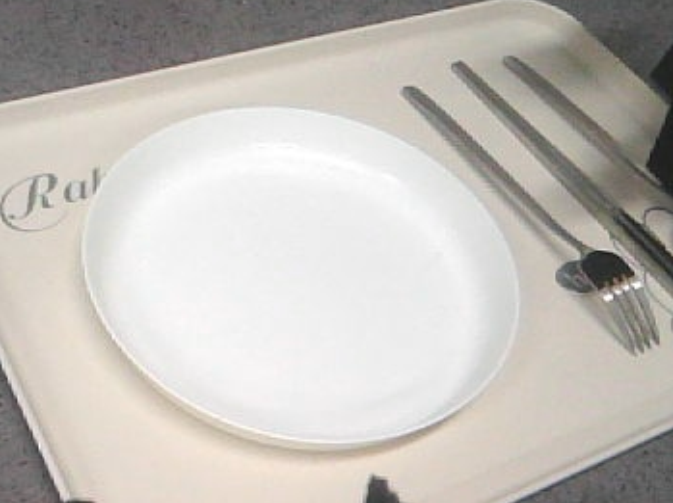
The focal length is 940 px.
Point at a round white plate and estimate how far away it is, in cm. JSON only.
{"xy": [305, 280], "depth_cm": 40.4}
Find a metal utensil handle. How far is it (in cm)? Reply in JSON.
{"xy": [450, 130], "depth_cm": 47.8}
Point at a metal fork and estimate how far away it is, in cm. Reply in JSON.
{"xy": [604, 270], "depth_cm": 42.7}
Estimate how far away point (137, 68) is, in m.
0.48
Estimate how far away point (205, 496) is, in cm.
34.2
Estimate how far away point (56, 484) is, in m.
0.32
